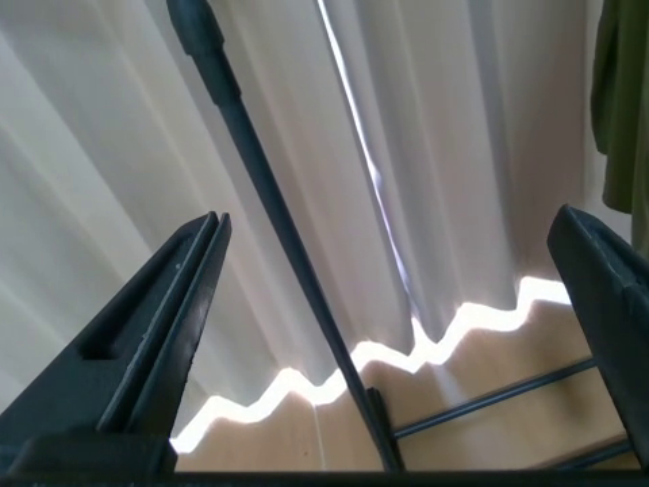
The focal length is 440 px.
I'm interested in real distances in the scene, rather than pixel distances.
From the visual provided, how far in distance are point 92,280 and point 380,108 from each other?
569mm

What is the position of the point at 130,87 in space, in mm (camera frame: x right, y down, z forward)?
(-257, -209, 605)

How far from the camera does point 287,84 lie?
0.654m

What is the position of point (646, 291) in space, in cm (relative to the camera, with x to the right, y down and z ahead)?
(8.8, 1.3, 11.3)

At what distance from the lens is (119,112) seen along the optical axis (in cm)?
62.5

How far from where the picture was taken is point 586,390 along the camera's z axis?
810mm

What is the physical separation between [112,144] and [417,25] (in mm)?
464

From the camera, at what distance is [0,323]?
78.4cm

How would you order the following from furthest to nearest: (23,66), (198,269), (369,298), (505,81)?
(369,298) → (505,81) → (23,66) → (198,269)

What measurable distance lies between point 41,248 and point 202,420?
539mm

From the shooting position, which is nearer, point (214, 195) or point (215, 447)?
point (214, 195)

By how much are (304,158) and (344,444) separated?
0.577 meters

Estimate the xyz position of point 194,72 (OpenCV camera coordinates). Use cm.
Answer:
(-17.2, -22.8, 59.7)

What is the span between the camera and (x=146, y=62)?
1.894ft

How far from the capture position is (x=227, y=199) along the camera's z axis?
27.56 inches

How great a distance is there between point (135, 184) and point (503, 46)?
0.597 m

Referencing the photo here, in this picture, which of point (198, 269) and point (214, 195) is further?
point (214, 195)

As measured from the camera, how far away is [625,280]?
0.115m

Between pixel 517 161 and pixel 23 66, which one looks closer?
pixel 23 66

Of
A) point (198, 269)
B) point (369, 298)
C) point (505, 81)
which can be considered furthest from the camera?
point (369, 298)

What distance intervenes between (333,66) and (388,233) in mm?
307

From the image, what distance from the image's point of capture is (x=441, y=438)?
841 mm

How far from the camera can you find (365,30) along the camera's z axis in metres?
0.594
